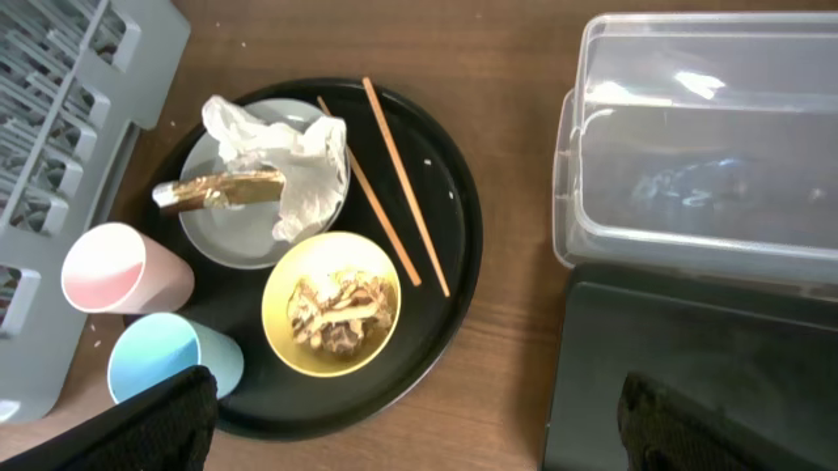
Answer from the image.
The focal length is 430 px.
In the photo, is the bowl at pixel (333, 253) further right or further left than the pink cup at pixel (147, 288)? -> right
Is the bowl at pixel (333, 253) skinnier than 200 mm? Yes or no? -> yes
